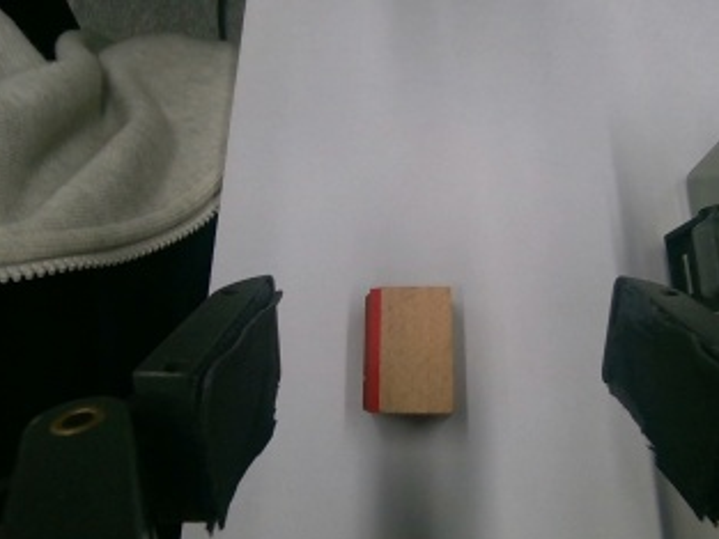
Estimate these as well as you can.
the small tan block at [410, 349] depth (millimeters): 138
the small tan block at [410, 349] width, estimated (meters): 0.024
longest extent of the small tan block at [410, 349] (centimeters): 3.5
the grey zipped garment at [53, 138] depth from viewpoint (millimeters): 192
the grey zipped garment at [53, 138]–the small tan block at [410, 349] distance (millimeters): 165
